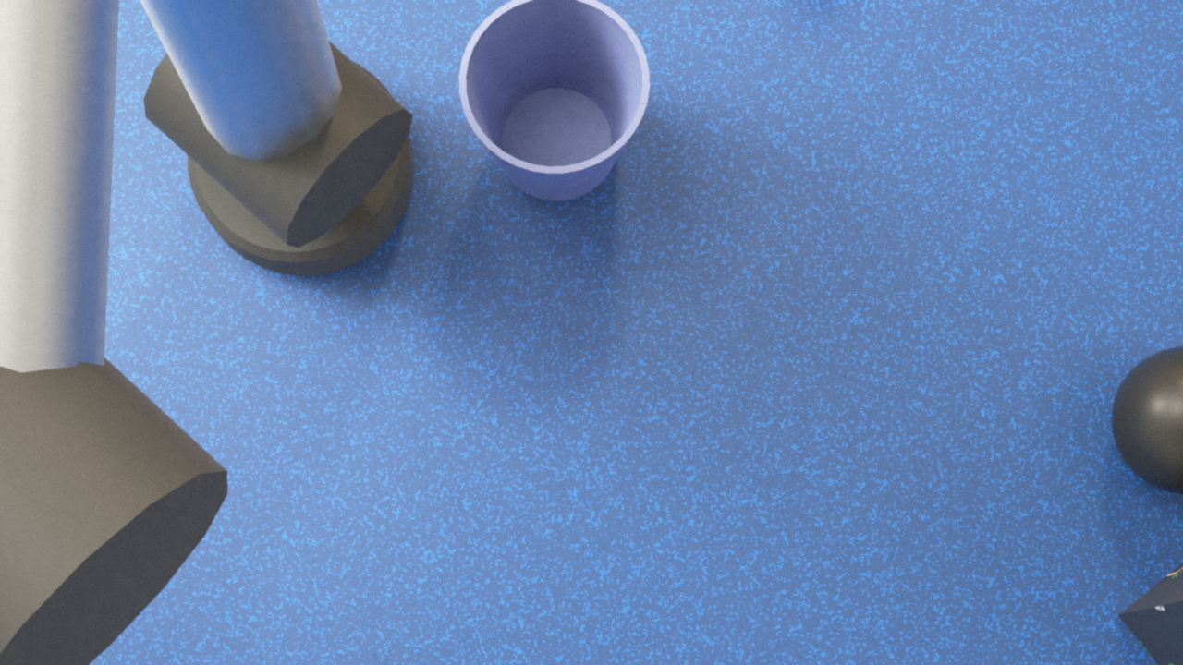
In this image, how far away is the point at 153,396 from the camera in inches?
36.60

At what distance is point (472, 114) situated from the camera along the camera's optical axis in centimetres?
86.2

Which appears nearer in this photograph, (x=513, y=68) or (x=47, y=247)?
(x=47, y=247)

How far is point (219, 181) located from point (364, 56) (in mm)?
137

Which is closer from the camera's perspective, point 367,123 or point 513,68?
point 367,123

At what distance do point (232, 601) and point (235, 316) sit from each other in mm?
133

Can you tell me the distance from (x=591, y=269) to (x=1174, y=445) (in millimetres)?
275

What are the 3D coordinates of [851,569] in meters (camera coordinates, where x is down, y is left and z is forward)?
(0.109, -0.119, 0.916)

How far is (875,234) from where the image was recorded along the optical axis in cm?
94.6

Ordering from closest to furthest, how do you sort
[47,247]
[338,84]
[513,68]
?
[47,247], [338,84], [513,68]

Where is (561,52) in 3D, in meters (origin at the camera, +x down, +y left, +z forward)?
(-0.129, 0.014, 0.920)

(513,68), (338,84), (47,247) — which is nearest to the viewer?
(47,247)

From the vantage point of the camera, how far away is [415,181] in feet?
3.118

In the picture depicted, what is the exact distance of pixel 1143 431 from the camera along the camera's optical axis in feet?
2.871

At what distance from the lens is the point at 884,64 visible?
0.963m

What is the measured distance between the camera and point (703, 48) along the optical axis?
0.964 metres

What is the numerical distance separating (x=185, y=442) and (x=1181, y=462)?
0.563 metres

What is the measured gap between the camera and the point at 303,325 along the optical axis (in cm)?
93.7

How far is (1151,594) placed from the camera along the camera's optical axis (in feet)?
2.940

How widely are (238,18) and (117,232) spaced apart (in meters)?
0.294

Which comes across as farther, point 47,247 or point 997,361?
point 997,361

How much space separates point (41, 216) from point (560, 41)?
20.69 inches

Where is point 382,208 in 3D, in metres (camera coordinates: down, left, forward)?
(-0.057, 0.095, 0.912)
